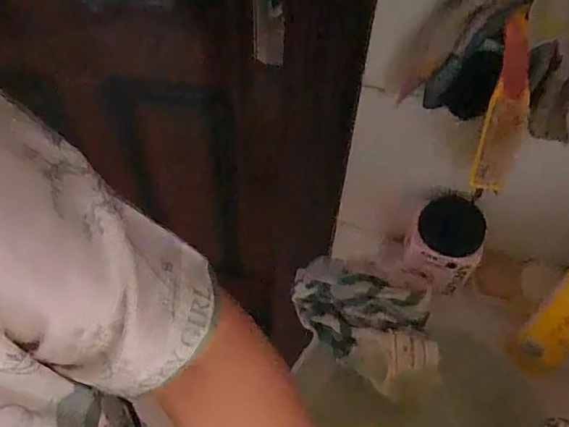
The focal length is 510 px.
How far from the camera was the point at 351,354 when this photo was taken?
23.24 inches

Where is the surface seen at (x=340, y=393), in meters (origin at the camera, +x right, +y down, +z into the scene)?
(0.067, 0.214, 0.608)

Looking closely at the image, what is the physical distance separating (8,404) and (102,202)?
0.097 metres

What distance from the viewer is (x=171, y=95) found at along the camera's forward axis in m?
0.866

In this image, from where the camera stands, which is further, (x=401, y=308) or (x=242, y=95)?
(x=242, y=95)

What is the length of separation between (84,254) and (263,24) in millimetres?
540

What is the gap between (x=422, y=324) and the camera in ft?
1.994

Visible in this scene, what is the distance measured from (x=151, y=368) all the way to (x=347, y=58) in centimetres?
50.2

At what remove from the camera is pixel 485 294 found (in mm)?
659

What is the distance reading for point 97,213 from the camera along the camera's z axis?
0.233 meters

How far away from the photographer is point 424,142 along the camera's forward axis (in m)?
0.607

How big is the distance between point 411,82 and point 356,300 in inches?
9.98

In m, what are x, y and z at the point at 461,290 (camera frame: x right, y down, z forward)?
(0.231, 0.101, 0.667)

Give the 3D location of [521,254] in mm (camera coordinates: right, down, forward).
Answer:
(318, 55, 685)

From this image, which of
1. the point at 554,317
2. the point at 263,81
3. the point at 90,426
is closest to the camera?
the point at 90,426

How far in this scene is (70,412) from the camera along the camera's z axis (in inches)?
10.38

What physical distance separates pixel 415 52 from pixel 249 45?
0.336 meters

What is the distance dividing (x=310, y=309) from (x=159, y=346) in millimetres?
378

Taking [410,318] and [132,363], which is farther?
[410,318]

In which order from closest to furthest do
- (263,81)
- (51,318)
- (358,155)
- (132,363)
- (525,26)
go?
(51,318) < (132,363) < (525,26) < (358,155) < (263,81)

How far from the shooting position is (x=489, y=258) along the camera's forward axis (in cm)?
67.8

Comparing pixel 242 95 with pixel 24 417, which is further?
pixel 242 95

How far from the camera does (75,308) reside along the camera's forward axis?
23.0cm
